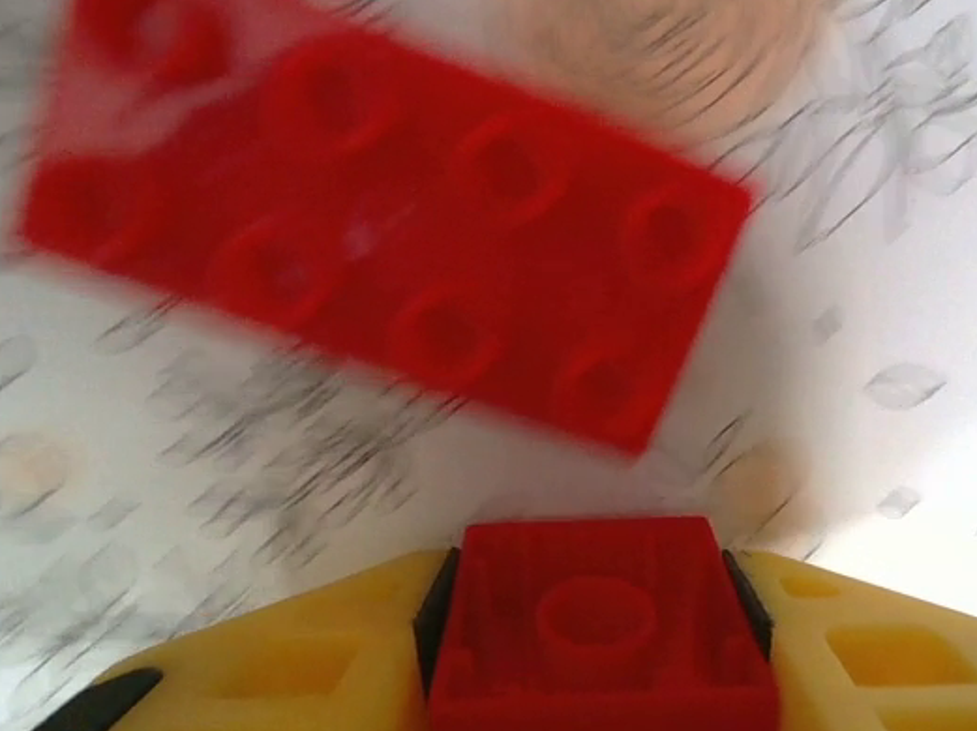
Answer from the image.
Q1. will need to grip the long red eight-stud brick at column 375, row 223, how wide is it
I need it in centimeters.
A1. The long red eight-stud brick at column 375, row 223 has a width of 2.9 cm.

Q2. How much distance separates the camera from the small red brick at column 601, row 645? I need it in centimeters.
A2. In this image, the depth of the small red brick at column 601, row 645 is roughly 7.8 cm.

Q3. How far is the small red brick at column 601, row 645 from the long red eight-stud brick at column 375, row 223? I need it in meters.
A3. The estimated distance from the long red eight-stud brick at column 375, row 223 to the small red brick at column 601, row 645 is 0.050 m.

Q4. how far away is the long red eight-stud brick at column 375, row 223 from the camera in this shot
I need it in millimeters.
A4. Relative to the camera, the long red eight-stud brick at column 375, row 223 sits at a depth of 67 mm.

